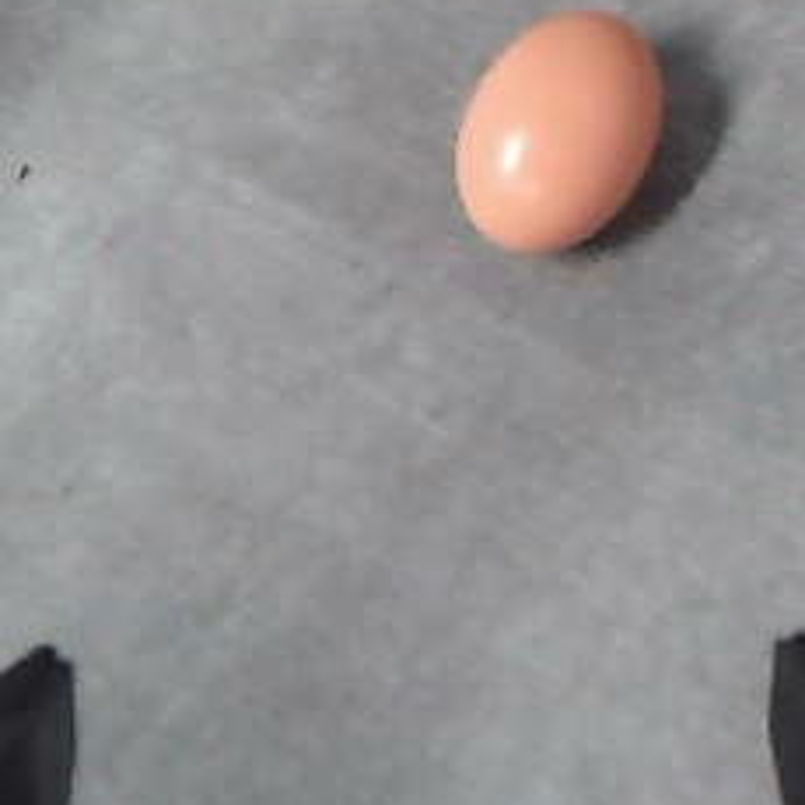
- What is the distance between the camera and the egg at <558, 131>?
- 13.5 inches
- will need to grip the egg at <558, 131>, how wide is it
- 1.7 inches
